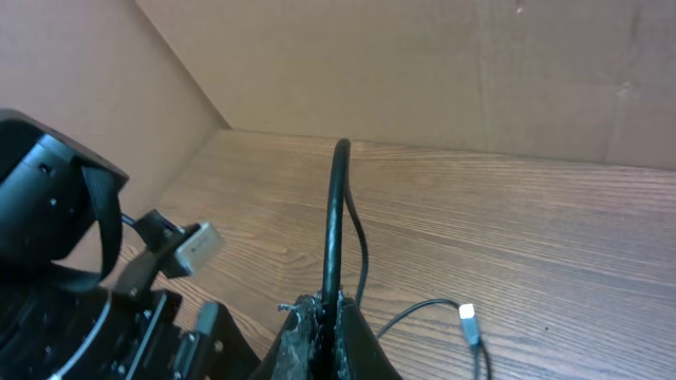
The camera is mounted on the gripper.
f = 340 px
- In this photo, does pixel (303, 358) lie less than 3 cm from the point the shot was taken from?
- No
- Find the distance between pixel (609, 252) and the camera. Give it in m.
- About 0.380 m from the camera.
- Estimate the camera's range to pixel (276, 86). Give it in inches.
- About 27.0 in from the camera.
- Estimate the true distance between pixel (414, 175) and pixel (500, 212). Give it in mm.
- That's roughly 151 mm.
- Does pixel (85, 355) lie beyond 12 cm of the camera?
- Yes
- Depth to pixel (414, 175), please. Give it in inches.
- Pixel (414, 175) sits about 22.5 in away.
